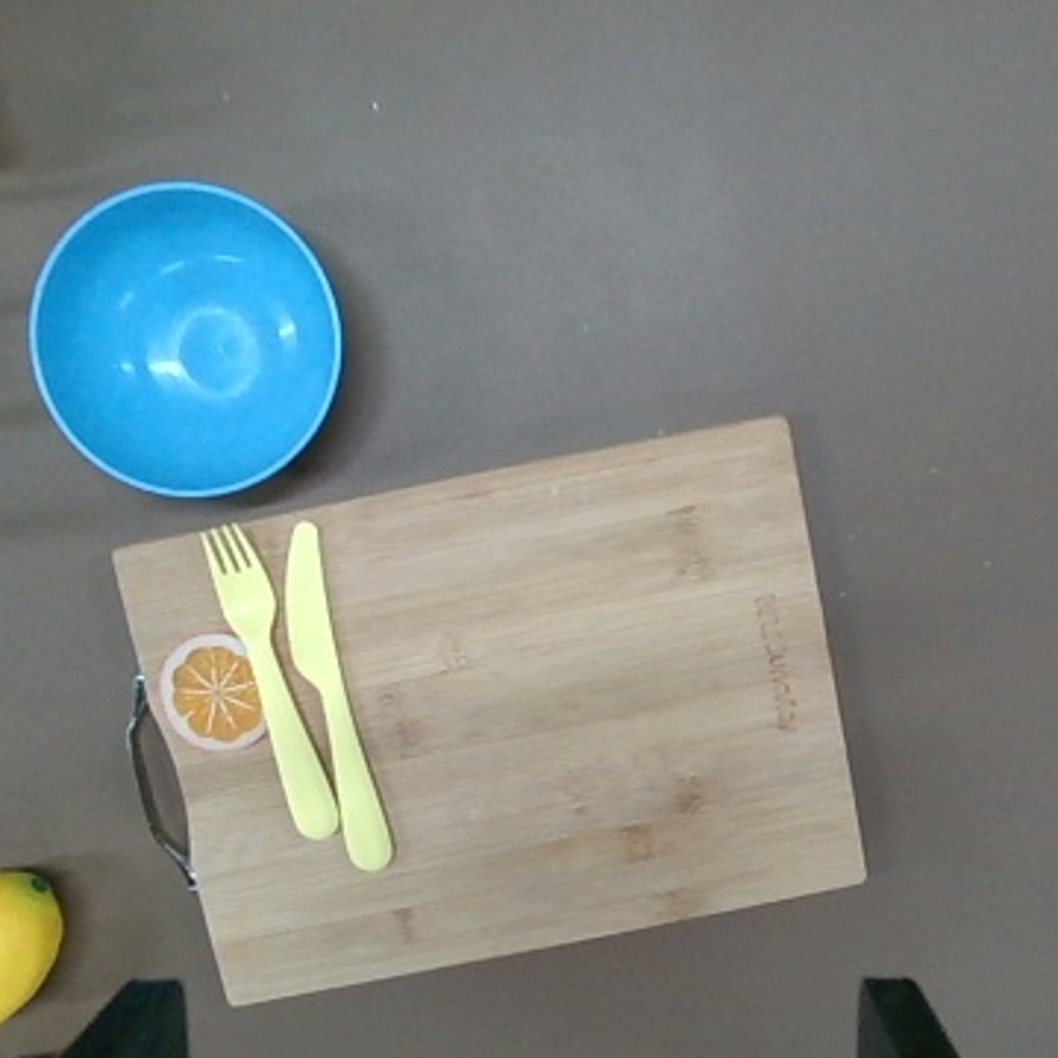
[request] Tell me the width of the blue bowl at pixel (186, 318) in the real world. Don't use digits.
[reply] Thirteen centimetres.
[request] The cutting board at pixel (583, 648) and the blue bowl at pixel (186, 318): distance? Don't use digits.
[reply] Twenty-four centimetres.
